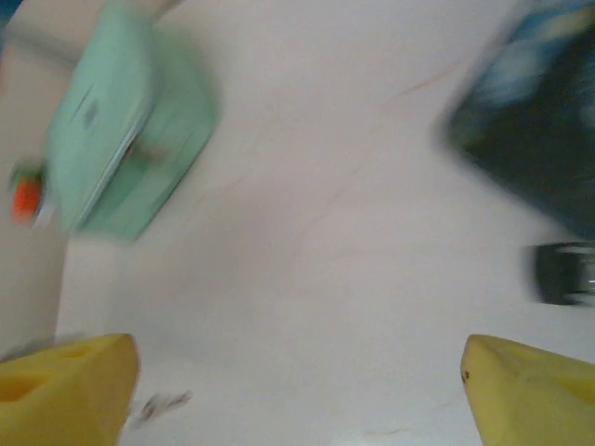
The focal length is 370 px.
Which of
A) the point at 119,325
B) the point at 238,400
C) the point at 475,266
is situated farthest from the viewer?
the point at 119,325

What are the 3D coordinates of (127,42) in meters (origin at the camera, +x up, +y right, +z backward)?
(0.203, -0.189, -0.407)

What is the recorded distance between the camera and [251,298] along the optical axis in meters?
0.354

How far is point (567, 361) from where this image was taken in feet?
0.250

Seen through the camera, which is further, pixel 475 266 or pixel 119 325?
pixel 119 325

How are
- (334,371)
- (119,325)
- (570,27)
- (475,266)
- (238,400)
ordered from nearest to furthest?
1. (570,27)
2. (475,266)
3. (334,371)
4. (238,400)
5. (119,325)

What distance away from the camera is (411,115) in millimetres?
273

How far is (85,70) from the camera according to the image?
484 mm

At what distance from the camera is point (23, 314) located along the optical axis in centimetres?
67.3

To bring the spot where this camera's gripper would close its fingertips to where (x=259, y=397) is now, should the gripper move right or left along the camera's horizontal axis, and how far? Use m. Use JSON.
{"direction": "left", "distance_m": 0.034}

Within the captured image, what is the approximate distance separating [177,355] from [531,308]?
0.358 m

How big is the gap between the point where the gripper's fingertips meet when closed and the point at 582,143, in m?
0.139

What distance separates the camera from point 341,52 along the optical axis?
32.4 cm

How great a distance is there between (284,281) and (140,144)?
218 mm

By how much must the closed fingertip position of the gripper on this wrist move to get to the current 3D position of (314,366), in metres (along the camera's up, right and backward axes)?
(-0.083, 0.014, -0.203)

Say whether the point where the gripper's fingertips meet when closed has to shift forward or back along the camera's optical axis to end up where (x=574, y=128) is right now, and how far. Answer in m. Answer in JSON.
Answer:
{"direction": "forward", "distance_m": 0.052}

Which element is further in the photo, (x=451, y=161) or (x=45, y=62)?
(x=45, y=62)

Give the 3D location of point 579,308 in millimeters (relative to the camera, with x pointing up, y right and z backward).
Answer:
(-46, 153, -195)

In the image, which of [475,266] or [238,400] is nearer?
[475,266]

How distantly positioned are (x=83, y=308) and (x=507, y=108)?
2.148ft

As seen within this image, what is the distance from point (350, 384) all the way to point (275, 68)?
306 mm

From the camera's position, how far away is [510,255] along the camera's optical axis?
21.9cm

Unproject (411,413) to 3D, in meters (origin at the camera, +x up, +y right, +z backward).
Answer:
(-0.128, 0.078, -0.243)

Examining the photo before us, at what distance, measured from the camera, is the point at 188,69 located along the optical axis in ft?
1.375

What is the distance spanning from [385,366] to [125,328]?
0.386m

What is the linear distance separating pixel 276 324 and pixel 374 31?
267mm

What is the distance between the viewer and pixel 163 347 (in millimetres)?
437
